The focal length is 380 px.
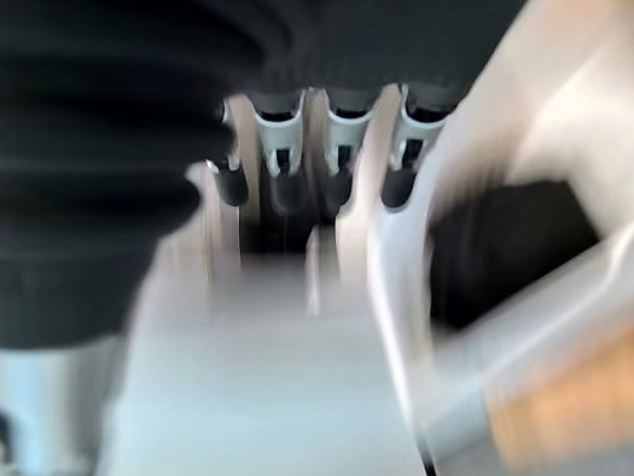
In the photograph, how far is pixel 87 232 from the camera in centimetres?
8.4

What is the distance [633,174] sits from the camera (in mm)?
295

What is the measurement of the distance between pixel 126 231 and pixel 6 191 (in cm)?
2.4

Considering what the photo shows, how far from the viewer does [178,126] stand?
67 millimetres

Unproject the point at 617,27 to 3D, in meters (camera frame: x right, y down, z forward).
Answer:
(0.237, -0.166, 0.330)

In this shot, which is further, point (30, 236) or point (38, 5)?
point (30, 236)

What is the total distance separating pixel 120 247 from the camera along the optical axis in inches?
3.62

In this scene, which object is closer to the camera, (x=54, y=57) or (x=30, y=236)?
(x=54, y=57)

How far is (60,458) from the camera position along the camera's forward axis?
5.38 inches

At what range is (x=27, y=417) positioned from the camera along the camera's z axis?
11.8cm

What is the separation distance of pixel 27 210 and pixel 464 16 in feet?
0.32

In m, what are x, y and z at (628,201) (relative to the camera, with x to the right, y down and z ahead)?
(0.221, -0.025, 0.292)

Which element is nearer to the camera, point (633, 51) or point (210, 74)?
point (210, 74)

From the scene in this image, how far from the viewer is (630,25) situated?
0.32m

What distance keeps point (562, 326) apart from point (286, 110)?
0.27m

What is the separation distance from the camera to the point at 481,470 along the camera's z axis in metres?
0.84

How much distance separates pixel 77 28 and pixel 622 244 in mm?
337

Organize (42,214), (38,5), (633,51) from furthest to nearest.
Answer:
(633,51) → (42,214) → (38,5)

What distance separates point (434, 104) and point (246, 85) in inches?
2.14

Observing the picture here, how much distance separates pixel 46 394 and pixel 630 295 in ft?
1.13

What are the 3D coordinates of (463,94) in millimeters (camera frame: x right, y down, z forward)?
(37, -36, 102)

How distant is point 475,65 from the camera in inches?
3.59

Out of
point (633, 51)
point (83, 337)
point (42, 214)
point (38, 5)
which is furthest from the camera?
point (633, 51)
